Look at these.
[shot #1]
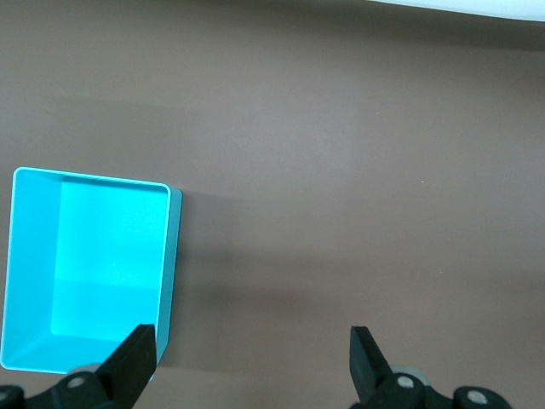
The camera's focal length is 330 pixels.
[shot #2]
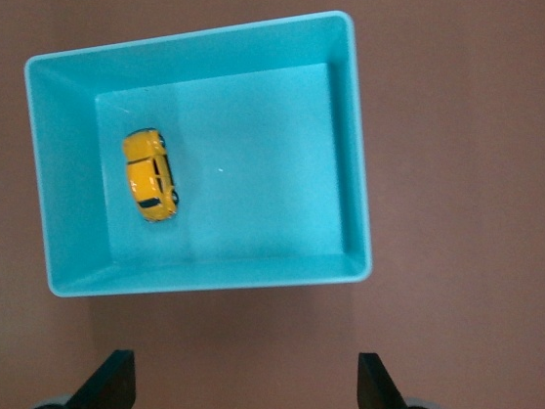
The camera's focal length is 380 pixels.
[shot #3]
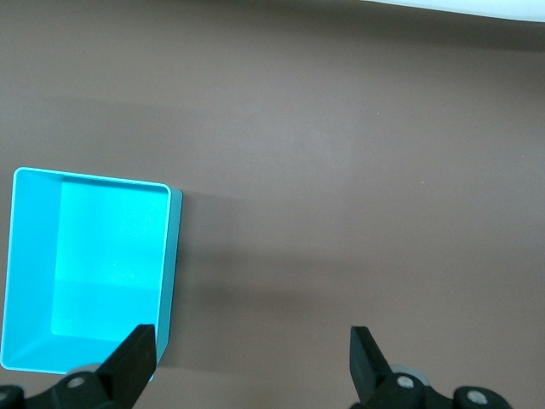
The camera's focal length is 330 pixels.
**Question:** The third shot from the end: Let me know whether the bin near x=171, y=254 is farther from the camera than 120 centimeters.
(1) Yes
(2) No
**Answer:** 2

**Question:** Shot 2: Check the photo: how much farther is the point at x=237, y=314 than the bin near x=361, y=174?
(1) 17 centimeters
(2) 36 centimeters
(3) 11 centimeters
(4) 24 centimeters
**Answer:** 3

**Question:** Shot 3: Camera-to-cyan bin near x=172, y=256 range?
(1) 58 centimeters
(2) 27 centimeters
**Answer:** 1

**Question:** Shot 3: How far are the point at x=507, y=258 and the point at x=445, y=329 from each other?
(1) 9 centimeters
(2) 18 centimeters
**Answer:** 2

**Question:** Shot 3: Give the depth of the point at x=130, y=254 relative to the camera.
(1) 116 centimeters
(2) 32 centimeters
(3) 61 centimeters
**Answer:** 3

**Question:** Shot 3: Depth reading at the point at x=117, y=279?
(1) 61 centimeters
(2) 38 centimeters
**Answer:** 1

